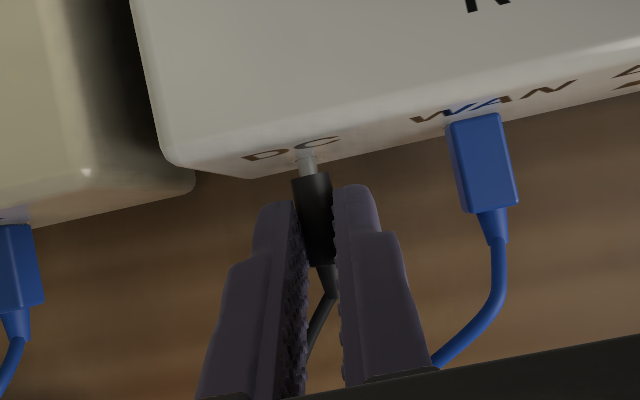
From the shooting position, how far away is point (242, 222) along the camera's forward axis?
0.616 feet

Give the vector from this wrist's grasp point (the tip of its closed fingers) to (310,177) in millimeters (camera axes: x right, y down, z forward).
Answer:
(-3, -13, -7)

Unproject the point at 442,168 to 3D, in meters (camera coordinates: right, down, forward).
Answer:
(0.043, -0.011, 0.181)

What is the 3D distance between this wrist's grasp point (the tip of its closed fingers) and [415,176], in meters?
0.05

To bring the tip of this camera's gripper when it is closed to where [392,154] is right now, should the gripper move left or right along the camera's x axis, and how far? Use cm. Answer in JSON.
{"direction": "right", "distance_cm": 2.5}

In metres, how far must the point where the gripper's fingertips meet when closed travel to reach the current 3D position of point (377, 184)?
0.04

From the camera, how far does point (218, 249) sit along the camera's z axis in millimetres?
189

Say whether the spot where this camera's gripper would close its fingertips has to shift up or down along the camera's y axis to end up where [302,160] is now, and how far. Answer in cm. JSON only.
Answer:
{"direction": "up", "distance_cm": 1.8}

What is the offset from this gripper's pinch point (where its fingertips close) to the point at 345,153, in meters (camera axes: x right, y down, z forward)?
(0.008, -0.021, 0.012)

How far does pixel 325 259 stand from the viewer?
0.14 metres

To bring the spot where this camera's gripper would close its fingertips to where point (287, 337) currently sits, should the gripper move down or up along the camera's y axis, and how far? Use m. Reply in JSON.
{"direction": "down", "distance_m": 0.020}

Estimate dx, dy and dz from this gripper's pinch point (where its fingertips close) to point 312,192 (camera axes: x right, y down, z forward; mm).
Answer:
(-2, -9, -7)

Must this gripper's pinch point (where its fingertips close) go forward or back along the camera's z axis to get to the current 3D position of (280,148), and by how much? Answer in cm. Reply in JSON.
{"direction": "back", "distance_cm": 3.1}

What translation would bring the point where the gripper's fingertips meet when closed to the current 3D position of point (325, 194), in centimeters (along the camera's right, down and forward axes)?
(0.2, -0.8, -0.6)

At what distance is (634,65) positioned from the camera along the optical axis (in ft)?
0.37

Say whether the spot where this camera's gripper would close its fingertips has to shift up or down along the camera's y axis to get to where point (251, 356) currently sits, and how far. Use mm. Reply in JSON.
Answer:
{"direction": "down", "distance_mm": 21}

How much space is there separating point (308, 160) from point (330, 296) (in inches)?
1.55

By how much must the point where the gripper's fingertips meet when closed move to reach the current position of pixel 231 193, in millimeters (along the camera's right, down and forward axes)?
(-32, -9, 36)
